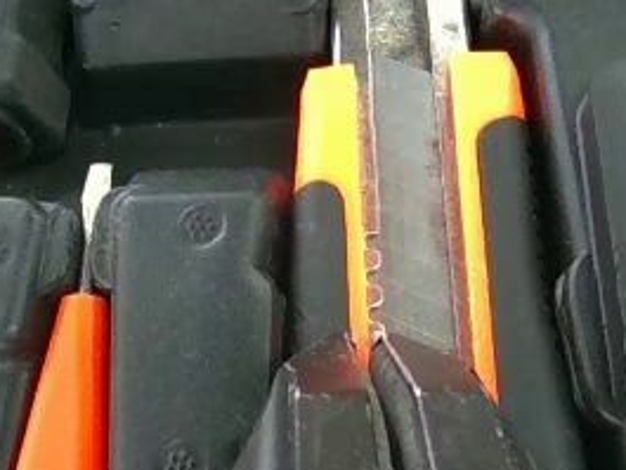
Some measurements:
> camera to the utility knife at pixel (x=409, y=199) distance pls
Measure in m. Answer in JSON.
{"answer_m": 0.115}
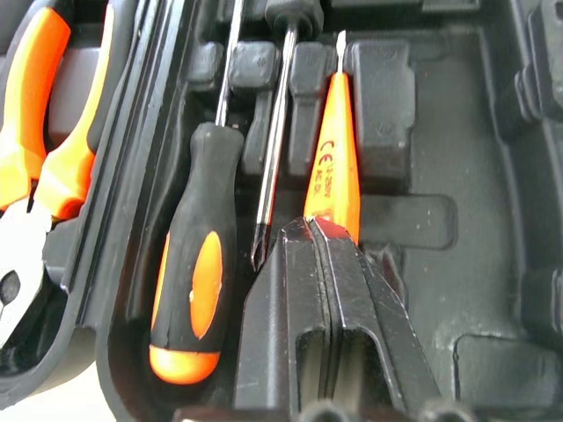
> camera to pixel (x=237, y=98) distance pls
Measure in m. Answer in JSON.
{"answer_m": 0.131}
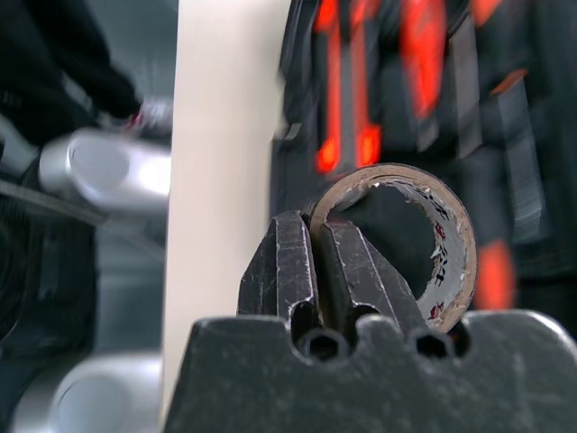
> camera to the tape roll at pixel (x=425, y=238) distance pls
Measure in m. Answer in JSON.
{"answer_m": 0.116}
